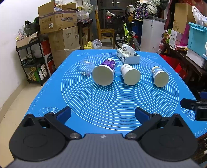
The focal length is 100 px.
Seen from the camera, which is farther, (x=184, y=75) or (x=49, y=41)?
(x=49, y=41)

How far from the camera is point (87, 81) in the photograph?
39.7 cm

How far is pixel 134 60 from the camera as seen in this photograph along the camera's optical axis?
19.57 inches

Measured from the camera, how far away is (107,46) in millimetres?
2275

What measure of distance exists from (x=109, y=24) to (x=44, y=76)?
2627mm

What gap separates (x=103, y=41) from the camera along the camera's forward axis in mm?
2582

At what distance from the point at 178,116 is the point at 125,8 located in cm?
345.1

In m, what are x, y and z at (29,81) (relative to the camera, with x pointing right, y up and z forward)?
(-1.072, 0.051, 1.097)

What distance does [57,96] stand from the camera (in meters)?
0.324

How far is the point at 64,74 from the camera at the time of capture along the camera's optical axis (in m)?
0.437

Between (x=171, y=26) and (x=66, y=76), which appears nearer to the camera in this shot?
(x=66, y=76)

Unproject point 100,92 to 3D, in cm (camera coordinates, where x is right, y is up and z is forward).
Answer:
(-1.2, -2.6, 34.3)

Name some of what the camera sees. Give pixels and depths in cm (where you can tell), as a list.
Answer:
- blue-and-white cup [160, 76]: 33.2 cm
- white cup [130, 74]: 34.5 cm
- bicycle [125, 35]
- black shelf [32, 62]: 93.2 cm
- white appliance [152, 35]: 130.9 cm
- purple cup [105, 71]: 33.7 cm

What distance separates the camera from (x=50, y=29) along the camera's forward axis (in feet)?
2.675

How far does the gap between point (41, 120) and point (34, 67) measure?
1.251 metres

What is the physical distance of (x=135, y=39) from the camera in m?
0.940

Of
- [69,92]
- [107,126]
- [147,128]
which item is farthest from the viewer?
[69,92]

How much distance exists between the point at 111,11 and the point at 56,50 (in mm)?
2494
